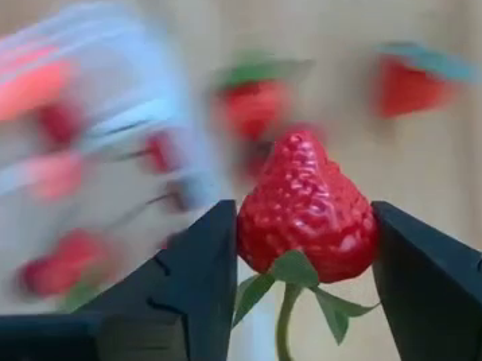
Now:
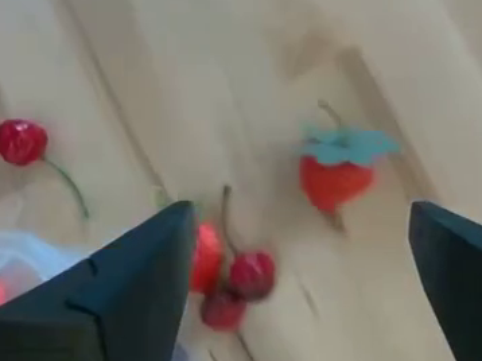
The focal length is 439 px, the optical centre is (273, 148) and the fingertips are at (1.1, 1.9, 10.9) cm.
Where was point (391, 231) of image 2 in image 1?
[436, 153]
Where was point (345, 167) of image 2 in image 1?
[422, 79]
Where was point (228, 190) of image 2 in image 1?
[311, 63]
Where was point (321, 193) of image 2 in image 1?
[391, 96]
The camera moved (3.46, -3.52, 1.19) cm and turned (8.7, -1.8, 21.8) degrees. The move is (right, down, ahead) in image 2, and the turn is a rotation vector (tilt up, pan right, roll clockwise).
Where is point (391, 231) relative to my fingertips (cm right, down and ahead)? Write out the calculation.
Same point in image 1: (436, 153)
Lens distortion: small
With the camera's turn undone = (436, 153) rotated by (-8.7, 1.8, -21.8) degrees = (455, 154)
Disparity in y = 154 - 231 = -77 px
Pixels from centre = 154 - 148 = 6 px
Depth = (focal length * move down - pixels from centre * move ahead) / disparity = (439 * (-3.52) - 6 * 1.19) / (-77) = (-1545.28 - 7.14) / (-77) = -1552.42 / (-77) = 20.2 cm
Right of the camera = (x - centre x) * depth / focal length = (391 - 273) * 20.2 / 439 = 5.4 cm
Down from the camera = (y - centre y) * depth / focal length = (231 - 148) * 20.2 / 439 = 3.8 cm
From the fingertips = (right, down, depth) - fingertips = (5.4, 3.8, 20.2) - (1.1, 1.9, 10.9) = (4.3, 1.9, 9.3) cm
Between the fingers? no
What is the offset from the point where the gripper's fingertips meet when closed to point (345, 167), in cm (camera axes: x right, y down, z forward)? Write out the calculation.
Same point in image 1: (422, 79)
Lens distortion: small
With the camera's turn undone = (422, 79) rotated by (-8.7, 1.8, -21.8) degrees = (410, 92)
Disparity in y = 92 - 167 = -75 px
Pixels from centre = 92 - 148 = -56 px
Depth = (focal length * move down - pixels from centre * move ahead) / disparity = (439 * (-3.52) - (-56) * 1.19) / (-75) = (-1545.28 - (-66.64)) / (-75) = -1478.64 / (-75) = 19.7 cm
Right of the camera = (x - centre x) * depth / focal length = (345 - 273) * 19.7 / 439 = 3.2 cm
Down from the camera = (y - centre y) * depth / focal length = (167 - 148) * 19.7 / 439 = 0.9 cm
From the fingertips = (right, down, depth) - fingertips = (3.2, 0.9, 19.7) - (1.1, 1.9, 10.9) = (2.1, -1.0, 8.8) cm
Between the fingers? no
